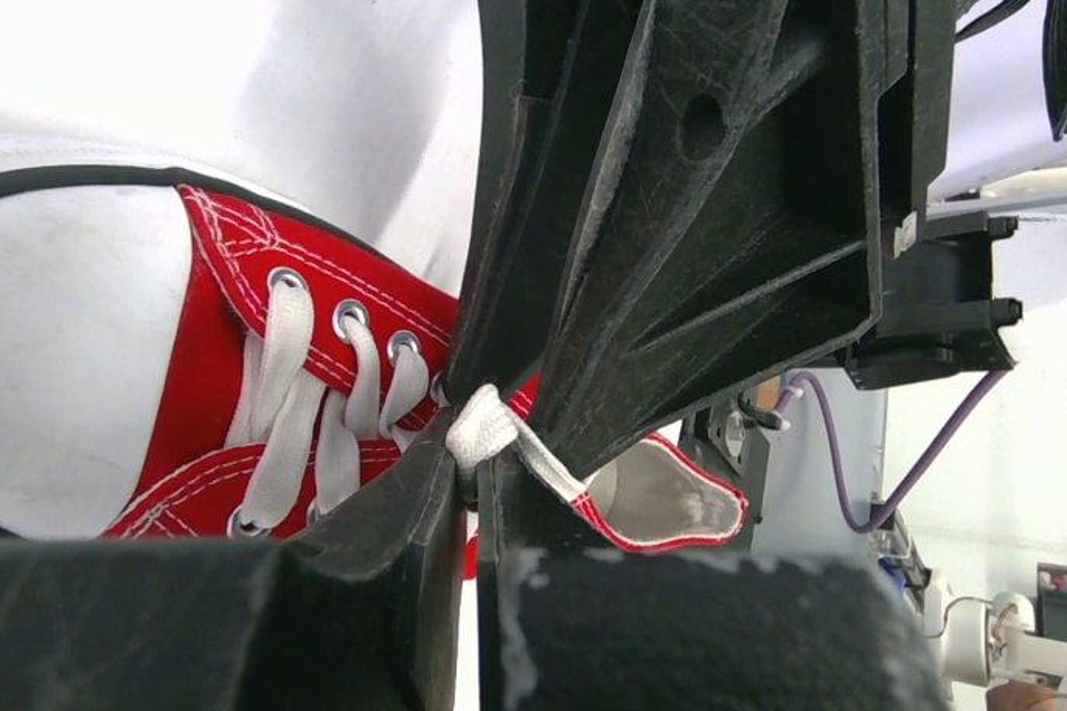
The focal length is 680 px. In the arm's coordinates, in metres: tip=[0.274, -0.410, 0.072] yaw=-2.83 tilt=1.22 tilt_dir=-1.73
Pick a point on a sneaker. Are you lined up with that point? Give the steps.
Sneaker: at (135, 357)
Going straight down, the gripper lands at: (478, 421)
Gap right in the image ≈ -0.066 m
Gap up in the image ≈ 0.011 m
Image right, in the arm's axes = (cos(yaw), sin(yaw)) = (cos(-2.83), sin(-2.83)) = (-0.952, -0.307)
Image up, in the arm's axes = (-sin(yaw), cos(yaw)) = (0.307, -0.952)
Move = gap right × image right + gap up × image up = -0.066 × (-0.952, -0.307) + 0.011 × (0.307, -0.952) = (0.066, 0.010) m
New position = tip + move = (0.274, -0.410) + (0.066, 0.010) = (0.340, -0.400) m
Length of the move = √(0.066² + 0.010²) = 0.067 m
Lined up (within 0.02 m)? 0.067 ≥ 0.02, so no
